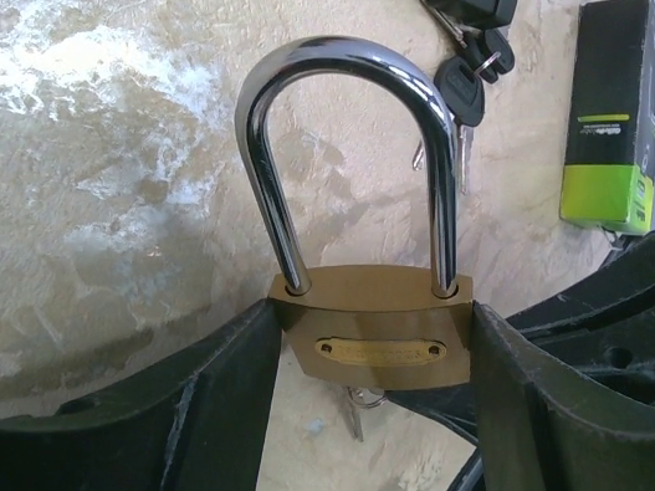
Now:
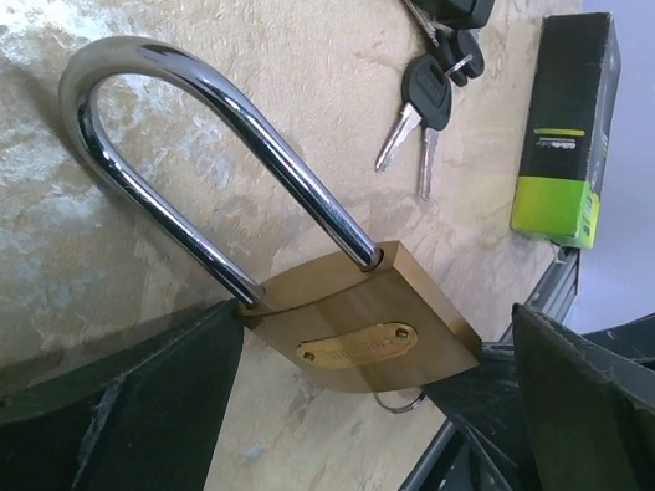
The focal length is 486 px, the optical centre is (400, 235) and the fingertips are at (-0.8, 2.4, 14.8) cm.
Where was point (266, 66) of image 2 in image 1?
[304, 83]
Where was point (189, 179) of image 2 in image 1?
[244, 186]
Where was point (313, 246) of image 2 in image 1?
[358, 241]
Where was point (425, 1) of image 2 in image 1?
[450, 7]
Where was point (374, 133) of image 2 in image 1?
[409, 135]
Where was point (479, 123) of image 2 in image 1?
[517, 116]
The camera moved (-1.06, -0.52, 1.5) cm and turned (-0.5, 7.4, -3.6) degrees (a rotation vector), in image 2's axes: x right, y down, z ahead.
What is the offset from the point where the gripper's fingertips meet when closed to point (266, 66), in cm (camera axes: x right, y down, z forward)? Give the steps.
Match in image 1: (304, 83)
Lens distortion: small
Corrected for the turn = (304, 83) rotated by (0.5, -7.4, 3.6) degrees = (247, 65)
Parallax in x = 247 − 266 = -19 px
Pixels from centre = 247 − 400 = -153 px
Depth = (focal length × move right − pixels from centre × move ahead) / parallax = (486 × (-1.06) − (-153) × 1.5) / (-19) = (-515.16 − (-229.5)) / (-19) = -285.66 / (-19) = 15.0 cm
Right of the camera = (x − centre x) × depth / focal length = (266 − 400) × 15.0 / 486 = -4.1 cm
Down from the camera = (y − centre y) × depth / focal length = (66 − 235) × 15.0 / 486 = -5.2 cm
Offset = (right, down, depth) − fingertips = (-4.1, -5.2, 15.0) − (-0.8, 2.4, 14.8) = (-3.3, -7.6, 0.2) cm
Between the fingers? no
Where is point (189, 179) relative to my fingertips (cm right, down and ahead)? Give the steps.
Match in image 1: (244, 186)
Lens distortion: small
Corrected for the turn = (244, 186) rotated by (0.5, -7.4, 3.6) degrees = (175, 167)
Parallax in x = 175 − 189 = -14 px
Pixels from centre = 175 − 400 = -225 px
Depth = (focal length × move right − pixels from centre × move ahead) / parallax = (486 × (-1.06) − (-225) × 1.5) / (-14) = (-515.16 − (-337.5)) / (-14) = -177.66 / (-14) = 12.7 cm
Right of the camera = (x − centre x) × depth / focal length = (189 − 400) × 12.7 / 486 = -5.5 cm
Down from the camera = (y − centre y) × depth / focal length = (179 − 235) × 12.7 / 486 = -1.5 cm
Offset = (right, down, depth) − fingertips = (-5.5, -1.5, 12.7) − (-0.8, 2.4, 14.8) = (-4.7, -3.9, -2.1) cm
Between the fingers? no
